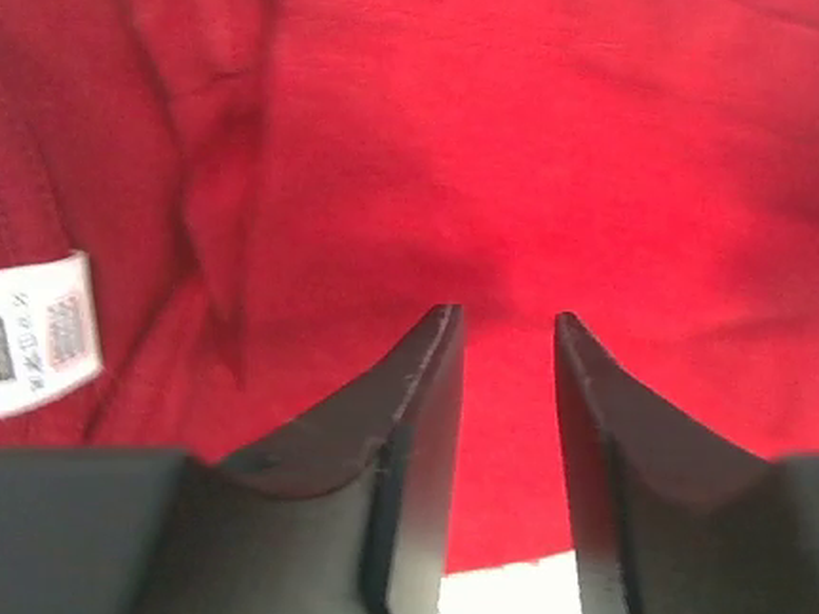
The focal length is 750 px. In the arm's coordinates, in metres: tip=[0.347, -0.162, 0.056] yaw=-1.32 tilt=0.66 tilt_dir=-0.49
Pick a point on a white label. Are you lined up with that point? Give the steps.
White label: at (33, 322)
Going straight down, the gripper lands at: (455, 278)
Gap right in the image ≈ -0.082 m
Gap up in the image ≈ 0.008 m (measured parallel to the ground, though from here the point appears below the landing spot)
Image right, in the arm's axes = (cos(yaw), sin(yaw)) = (cos(-1.32), sin(-1.32)) = (0.248, -0.969)
Image up, in the arm's axes = (-sin(yaw), cos(yaw)) = (0.969, 0.248)
Move = gap right × image right + gap up × image up = -0.082 × (0.248, -0.969) + 0.008 × (0.969, 0.248) = (-0.013, 0.081) m
New position = tip + move = (0.347, -0.162) + (-0.013, 0.081) = (0.334, -0.081) m
Length of the move = √((-0.013)² + 0.081²) = 0.082 m
Lined up (within 0.02 m)? 0.082 ≥ 0.02, so no
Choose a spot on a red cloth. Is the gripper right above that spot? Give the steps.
Red cloth: at (341, 52)
Going straight down, the gripper lands at: (455, 278)
Gap right in the image ≈ -0.023 m
Gap up in the image ≈ 0.052 m
Image right, in the arm's axes = (cos(yaw), sin(yaw)) = (cos(-1.32), sin(-1.32)) = (0.248, -0.969)
Image up, in the arm's axes = (-sin(yaw), cos(yaw)) = (0.969, 0.248)
Move = gap right × image right + gap up × image up = -0.023 × (0.248, -0.969) + 0.052 × (0.969, 0.248) = (0.045, 0.035) m
New position = tip + move = (0.347, -0.162) + (0.045, 0.035) = (0.392, -0.127) m
Length of the move = √(0.045² + 0.035²) = 0.057 m
Lined up (within 0.02 m)? 0.057 ≥ 0.02, so no
